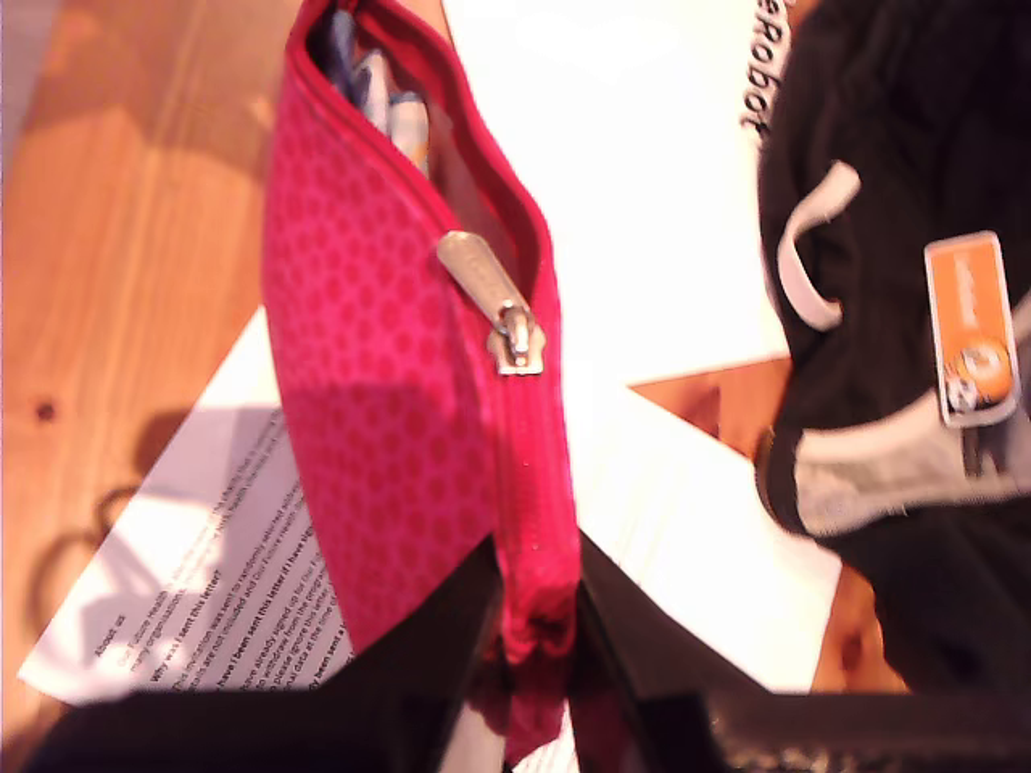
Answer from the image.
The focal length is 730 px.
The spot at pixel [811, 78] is 2.0 cm above the work surface.
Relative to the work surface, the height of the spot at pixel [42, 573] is 0.0 cm.
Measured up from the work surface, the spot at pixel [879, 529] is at 2.6 cm.
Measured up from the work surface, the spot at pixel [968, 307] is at 3.0 cm.
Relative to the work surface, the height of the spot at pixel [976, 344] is 3.2 cm.
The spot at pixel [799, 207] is 2.4 cm above the work surface.
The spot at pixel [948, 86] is 3.9 cm above the work surface.
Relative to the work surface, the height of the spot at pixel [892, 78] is 3.0 cm.
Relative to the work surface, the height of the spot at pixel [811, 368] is 1.7 cm.
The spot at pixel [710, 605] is 0.0 cm above the work surface.
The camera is 30.6 cm above the work surface.
